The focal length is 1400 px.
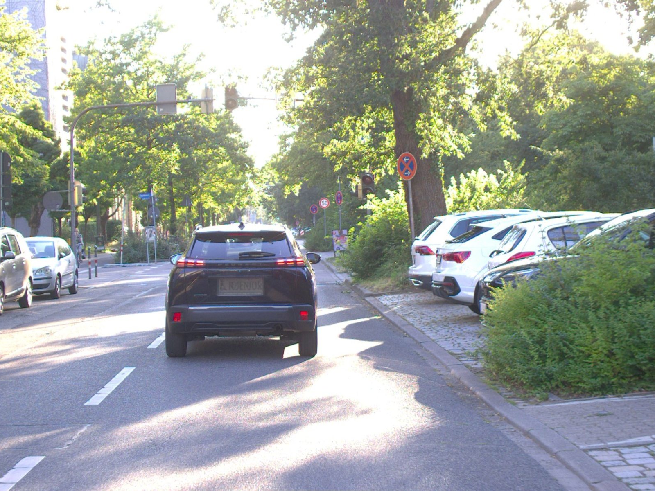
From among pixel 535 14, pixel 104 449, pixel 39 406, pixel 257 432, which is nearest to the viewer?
pixel 104 449

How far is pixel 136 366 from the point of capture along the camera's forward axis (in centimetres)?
1533

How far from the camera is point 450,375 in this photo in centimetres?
1486

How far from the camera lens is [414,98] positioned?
30212 millimetres

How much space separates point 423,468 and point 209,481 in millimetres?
1398

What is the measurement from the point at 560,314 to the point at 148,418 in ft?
14.3

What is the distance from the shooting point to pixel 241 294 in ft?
50.1

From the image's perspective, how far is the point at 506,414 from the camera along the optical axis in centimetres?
1201

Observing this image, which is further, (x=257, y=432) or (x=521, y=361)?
(x=521, y=361)

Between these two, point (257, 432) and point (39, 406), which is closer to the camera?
point (257, 432)

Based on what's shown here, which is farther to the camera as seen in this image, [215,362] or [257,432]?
[215,362]

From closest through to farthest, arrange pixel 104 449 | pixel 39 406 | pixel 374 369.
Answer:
pixel 104 449 < pixel 39 406 < pixel 374 369

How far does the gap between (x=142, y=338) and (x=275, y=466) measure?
10.3m

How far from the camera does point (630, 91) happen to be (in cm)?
6704

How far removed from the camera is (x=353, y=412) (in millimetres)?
11675

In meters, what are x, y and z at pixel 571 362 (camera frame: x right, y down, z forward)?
(2.25, 1.07, 12.98)

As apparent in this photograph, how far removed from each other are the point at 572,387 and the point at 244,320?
3968mm

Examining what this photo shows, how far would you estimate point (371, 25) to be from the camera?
27770 mm

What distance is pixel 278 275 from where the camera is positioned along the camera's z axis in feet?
50.4

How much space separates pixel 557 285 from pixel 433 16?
14504 millimetres

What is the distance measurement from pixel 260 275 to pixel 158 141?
5900 centimetres

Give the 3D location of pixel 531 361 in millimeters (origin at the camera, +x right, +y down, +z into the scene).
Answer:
(1900, 1073, 13071)

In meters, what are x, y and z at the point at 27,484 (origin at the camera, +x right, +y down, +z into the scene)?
(-1.79, 1.41, 8.32)
